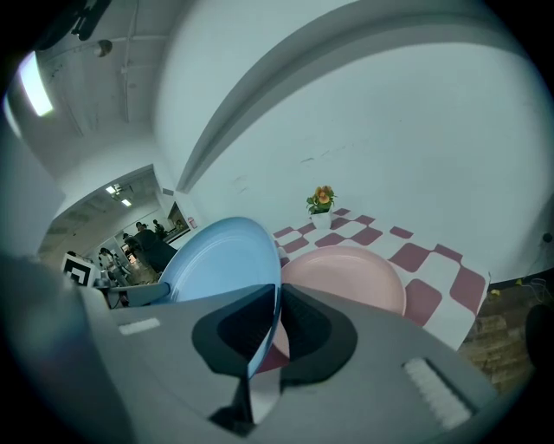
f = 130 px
Locate a pink plate with one point.
Answer:
(346, 279)
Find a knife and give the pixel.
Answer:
I can't answer that: there isn't a knife in the photo.
Depth reading at point (175, 161)? Reply in plain English.
Answer:
In this image, the depth of point (175, 161) is roughly 52.3 inches.
